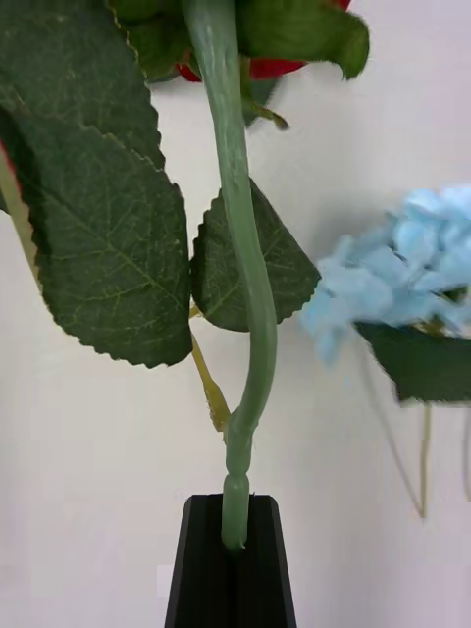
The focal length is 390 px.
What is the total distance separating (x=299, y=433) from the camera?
0.326 metres

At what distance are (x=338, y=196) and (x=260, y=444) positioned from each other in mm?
210

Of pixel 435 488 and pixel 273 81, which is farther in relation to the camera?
pixel 435 488

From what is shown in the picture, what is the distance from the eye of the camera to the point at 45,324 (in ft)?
0.927

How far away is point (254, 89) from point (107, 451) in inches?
11.59

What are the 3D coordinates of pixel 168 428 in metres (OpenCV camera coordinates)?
(-0.052, 0.092, 0.309)

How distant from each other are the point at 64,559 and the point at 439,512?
33.8 cm

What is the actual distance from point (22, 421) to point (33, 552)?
114mm

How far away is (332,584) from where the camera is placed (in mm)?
356

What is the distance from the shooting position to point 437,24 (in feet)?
0.944

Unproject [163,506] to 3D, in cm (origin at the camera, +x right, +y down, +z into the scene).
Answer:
(-5.8, 16.1, 31.9)

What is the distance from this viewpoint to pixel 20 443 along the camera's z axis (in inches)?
11.58

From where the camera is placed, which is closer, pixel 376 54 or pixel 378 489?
pixel 376 54

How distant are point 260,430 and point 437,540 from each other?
21.6 centimetres

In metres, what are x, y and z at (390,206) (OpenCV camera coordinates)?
(0.125, -0.086, 0.305)

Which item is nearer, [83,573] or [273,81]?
[273,81]

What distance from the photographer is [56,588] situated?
31.8 cm

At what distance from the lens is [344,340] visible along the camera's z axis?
31.8 cm

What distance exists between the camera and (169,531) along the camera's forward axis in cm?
32.4

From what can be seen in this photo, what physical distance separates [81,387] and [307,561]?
25.7 centimetres

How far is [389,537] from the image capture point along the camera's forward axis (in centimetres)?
35.7
